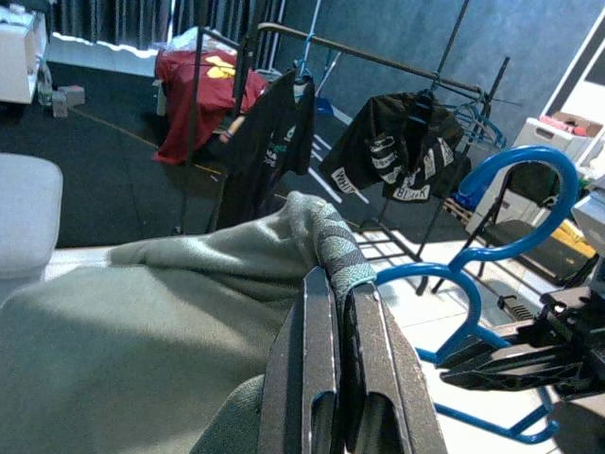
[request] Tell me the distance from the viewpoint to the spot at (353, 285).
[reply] In this image, the depth of the spot at (353, 285) is roughly 8.7cm.
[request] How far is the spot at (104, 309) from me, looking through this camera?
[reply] Along the camera's viewing axis, the spot at (104, 309) is 13.7cm out.
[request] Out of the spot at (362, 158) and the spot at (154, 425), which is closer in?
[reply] Between the spot at (362, 158) and the spot at (154, 425), the one more in the foreground is the spot at (154, 425).
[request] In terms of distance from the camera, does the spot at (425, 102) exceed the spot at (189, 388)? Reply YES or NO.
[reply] YES
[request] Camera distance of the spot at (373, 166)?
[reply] The spot at (373, 166) has a depth from the camera of 104.8cm.
